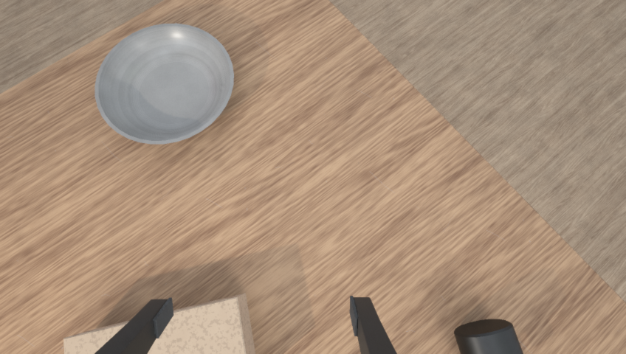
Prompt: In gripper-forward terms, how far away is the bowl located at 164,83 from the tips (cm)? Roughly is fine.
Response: 19 cm forward.

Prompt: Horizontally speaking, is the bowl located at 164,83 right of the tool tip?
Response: no

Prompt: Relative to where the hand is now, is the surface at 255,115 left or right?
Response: I'd say left.

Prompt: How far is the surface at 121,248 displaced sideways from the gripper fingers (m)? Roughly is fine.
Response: I'd say 0.13 m to the left.

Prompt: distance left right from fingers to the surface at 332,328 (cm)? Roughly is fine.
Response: Approximately 4 cm to the right.

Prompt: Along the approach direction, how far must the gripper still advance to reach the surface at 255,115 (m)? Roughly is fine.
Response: 0.18 m forward.

